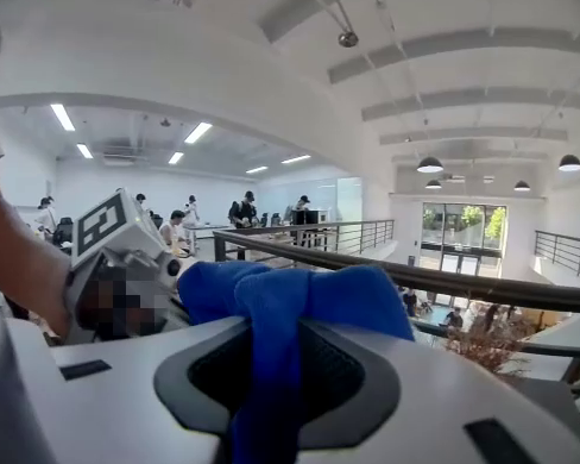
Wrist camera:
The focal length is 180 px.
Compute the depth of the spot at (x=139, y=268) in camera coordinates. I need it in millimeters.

~120 millimeters

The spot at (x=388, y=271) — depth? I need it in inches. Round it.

~26 inches

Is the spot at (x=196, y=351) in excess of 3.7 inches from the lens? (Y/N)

N

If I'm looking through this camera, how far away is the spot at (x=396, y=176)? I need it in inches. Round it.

~230 inches

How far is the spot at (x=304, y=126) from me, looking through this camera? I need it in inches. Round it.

~99 inches

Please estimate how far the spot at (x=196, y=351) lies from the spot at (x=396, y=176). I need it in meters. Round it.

~7.27 meters

